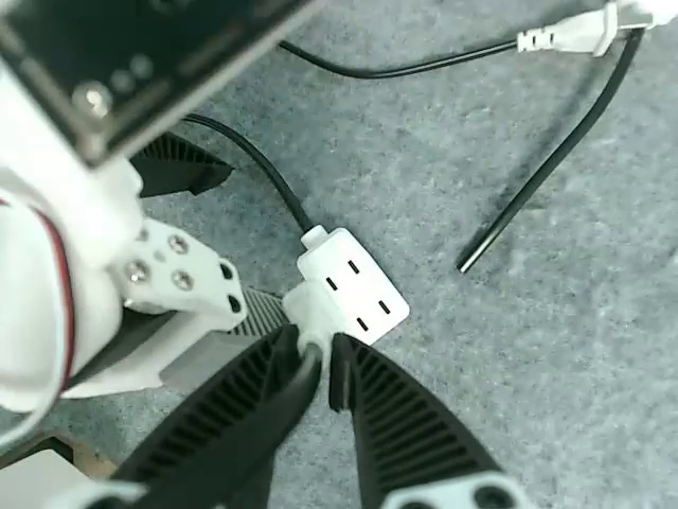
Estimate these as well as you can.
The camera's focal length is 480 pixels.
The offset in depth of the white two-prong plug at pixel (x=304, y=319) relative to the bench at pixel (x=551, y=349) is -77 mm.
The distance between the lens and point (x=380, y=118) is 227 mm.
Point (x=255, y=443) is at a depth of 84 mm.
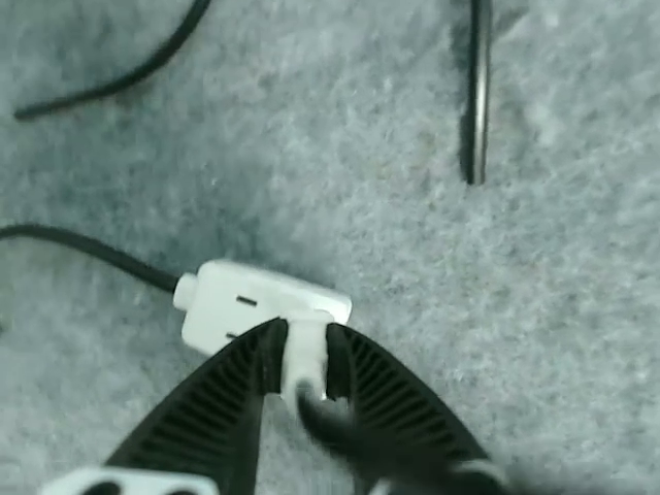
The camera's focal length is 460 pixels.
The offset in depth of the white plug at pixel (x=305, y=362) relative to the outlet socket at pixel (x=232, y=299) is -37 mm.
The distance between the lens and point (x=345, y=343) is 112 mm.
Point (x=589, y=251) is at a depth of 142 mm.
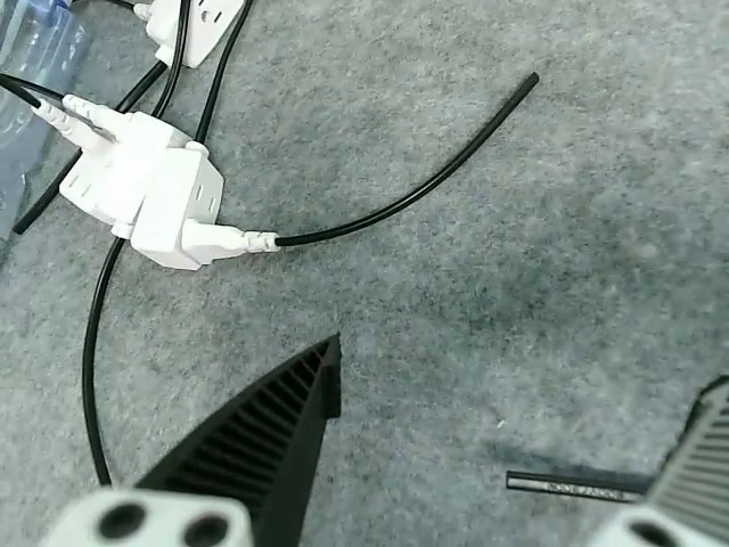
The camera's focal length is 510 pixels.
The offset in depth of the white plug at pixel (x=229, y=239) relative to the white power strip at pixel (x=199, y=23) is -55 mm.
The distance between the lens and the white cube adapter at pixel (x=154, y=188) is 224 mm.
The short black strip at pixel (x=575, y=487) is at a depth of 153 mm.
